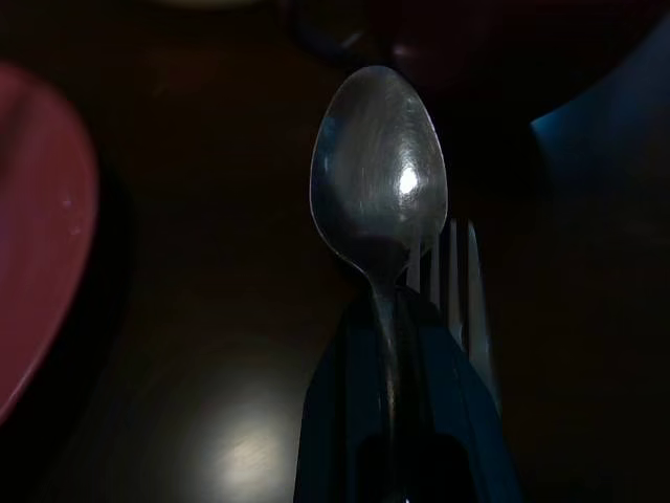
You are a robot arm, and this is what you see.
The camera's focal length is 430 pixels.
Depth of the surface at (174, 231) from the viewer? 13.8 centimetres
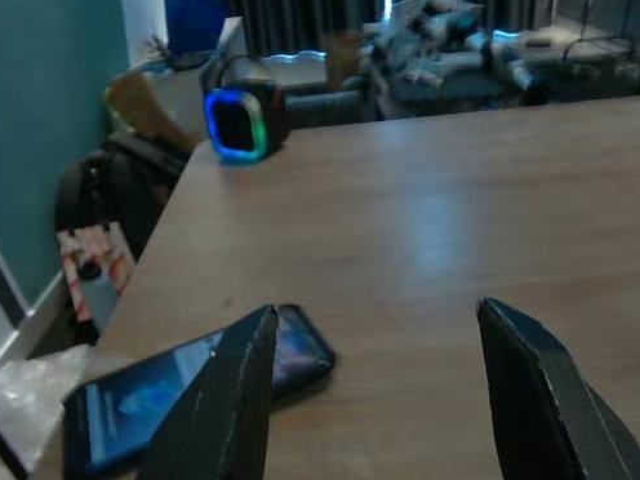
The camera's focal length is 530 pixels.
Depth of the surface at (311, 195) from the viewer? 52.9 centimetres
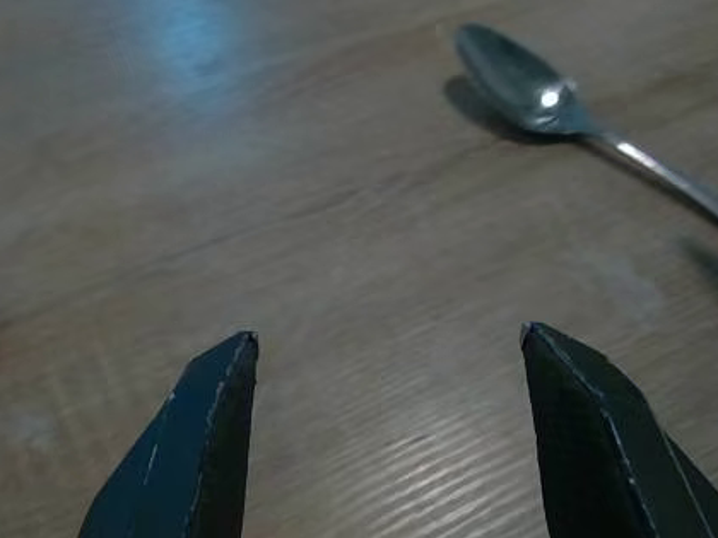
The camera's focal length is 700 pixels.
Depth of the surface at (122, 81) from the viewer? 31.2 centimetres
